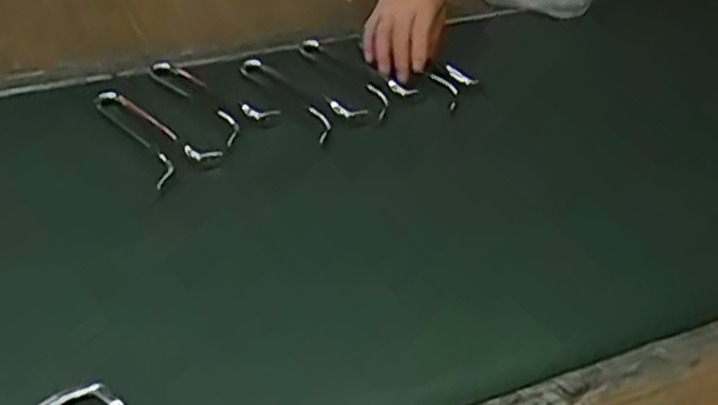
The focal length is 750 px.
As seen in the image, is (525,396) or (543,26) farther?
(543,26)

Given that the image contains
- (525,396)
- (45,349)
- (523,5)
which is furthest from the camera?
(523,5)

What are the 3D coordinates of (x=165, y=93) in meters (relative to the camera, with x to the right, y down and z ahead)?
(-0.206, -0.116, 0.802)

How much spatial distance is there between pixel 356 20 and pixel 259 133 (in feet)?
0.82

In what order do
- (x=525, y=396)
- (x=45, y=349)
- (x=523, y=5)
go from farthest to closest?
(x=523, y=5) > (x=45, y=349) > (x=525, y=396)

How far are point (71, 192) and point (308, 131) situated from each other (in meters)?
0.24

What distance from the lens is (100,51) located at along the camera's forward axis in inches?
34.23

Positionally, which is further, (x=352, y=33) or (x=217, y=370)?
(x=352, y=33)

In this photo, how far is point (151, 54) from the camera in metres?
0.87

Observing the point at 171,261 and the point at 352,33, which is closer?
the point at 171,261

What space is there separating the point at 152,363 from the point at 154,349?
0.51 inches

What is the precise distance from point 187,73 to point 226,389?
1.152 feet

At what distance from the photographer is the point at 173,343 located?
0.70m

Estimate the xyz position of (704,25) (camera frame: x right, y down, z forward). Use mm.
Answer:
(443, -227, 966)

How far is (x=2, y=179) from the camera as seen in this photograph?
2.362 ft

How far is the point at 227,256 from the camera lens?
2.324 feet

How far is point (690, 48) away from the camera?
100.8 centimetres

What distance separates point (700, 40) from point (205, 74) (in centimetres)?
63.2

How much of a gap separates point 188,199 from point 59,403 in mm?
241

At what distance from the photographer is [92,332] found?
2.300 feet

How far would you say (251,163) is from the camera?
74.0 cm

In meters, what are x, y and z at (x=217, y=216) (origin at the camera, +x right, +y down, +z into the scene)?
(-0.133, 0.013, 0.709)

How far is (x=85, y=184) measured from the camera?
0.72 m
